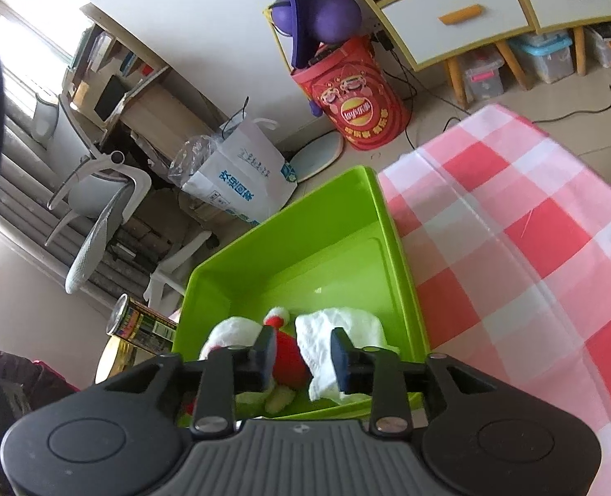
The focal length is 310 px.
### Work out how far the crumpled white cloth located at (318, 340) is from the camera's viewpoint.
About 0.205 m

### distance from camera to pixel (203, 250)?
About 1.374 m

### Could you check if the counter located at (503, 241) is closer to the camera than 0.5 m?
Yes

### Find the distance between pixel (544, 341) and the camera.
About 0.144 m

